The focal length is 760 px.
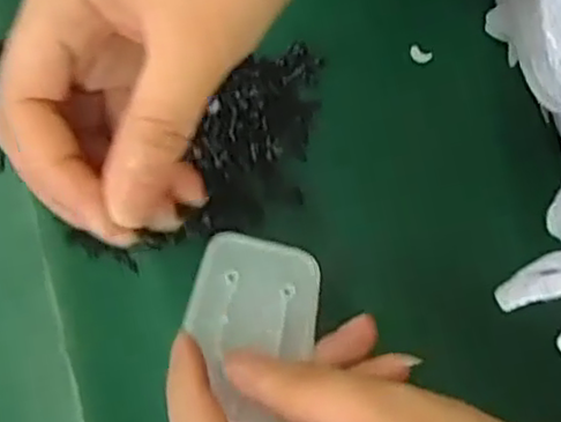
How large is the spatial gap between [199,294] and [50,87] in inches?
3.68

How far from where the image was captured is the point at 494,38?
356 millimetres

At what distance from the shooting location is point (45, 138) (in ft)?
0.697

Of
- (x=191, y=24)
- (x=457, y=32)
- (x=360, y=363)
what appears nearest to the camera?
(x=191, y=24)

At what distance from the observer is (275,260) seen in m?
0.280

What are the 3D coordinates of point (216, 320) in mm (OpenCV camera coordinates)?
(-22, 38, 264)

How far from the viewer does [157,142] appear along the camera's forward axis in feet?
0.708

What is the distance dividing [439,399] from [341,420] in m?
0.030

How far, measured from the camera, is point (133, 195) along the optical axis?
21.6cm

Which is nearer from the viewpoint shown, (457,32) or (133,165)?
(133,165)

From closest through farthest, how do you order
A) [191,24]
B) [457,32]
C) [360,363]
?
[191,24] → [360,363] → [457,32]

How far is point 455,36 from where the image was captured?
1.189ft

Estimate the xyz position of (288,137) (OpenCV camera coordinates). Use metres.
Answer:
(0.003, -0.034, 0.347)

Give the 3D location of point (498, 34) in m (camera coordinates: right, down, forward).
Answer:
(0.103, -0.083, 0.353)

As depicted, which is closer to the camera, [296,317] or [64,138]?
[64,138]

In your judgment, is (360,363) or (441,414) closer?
(441,414)

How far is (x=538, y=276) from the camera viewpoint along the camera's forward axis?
0.680 ft

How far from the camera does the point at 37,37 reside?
0.677ft

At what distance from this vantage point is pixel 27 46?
0.206m

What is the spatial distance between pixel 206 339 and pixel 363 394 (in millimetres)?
61

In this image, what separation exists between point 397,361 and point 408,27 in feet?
0.575

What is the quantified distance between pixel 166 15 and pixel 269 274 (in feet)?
0.346
